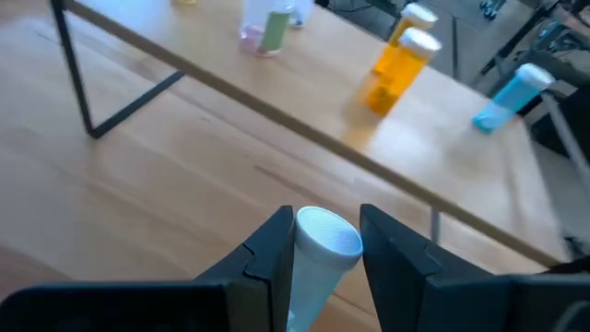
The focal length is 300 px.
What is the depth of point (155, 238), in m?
0.27
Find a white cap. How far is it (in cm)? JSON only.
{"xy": [328, 241], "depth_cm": 9.7}
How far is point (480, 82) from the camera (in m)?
3.05
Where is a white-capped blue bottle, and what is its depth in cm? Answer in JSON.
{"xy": [531, 79], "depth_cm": 24.5}
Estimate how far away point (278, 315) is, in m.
0.07
